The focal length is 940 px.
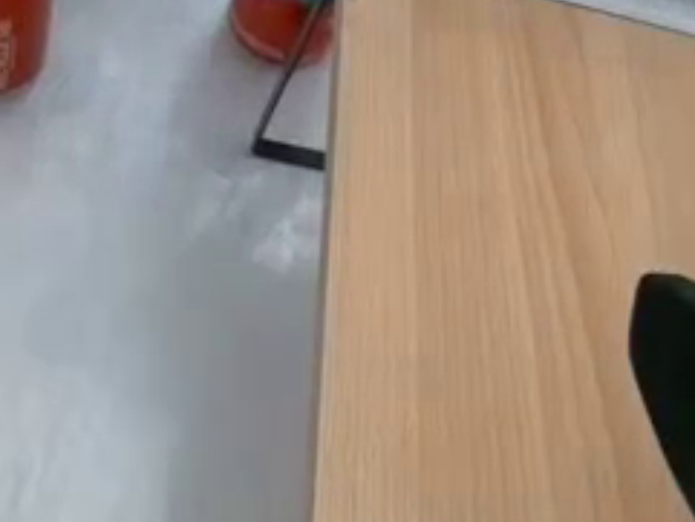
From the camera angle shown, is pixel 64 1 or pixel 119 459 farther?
pixel 64 1

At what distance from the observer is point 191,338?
436 mm

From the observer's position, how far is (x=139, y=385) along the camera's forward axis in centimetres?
41.8

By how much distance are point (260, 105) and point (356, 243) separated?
220 millimetres

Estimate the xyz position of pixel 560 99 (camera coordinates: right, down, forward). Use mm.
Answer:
(81, -63, 372)

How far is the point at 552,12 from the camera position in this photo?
1.289 feet

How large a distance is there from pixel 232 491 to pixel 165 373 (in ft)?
0.19

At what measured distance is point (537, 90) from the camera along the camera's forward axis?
14.57 inches

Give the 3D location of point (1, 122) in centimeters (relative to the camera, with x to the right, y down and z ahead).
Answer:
(-17.4, -6.9, 45.0)

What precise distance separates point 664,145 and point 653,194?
26mm

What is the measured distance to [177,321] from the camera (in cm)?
43.7

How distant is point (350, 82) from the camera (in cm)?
34.1

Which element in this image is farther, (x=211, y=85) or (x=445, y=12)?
(x=211, y=85)

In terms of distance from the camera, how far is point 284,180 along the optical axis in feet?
1.62

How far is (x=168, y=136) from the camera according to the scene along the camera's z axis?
0.48m

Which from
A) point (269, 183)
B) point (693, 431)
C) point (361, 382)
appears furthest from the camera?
point (269, 183)

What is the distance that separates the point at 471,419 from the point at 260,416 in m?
0.15

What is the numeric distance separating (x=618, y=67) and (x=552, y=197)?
7.9 cm

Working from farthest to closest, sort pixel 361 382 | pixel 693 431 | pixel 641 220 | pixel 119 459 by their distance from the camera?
pixel 119 459, pixel 641 220, pixel 361 382, pixel 693 431

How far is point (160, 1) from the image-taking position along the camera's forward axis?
1.702ft

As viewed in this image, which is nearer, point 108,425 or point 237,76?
point 108,425

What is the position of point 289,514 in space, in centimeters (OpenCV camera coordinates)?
(-2.7, 10.9, 41.6)

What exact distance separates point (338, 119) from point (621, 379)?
126 mm
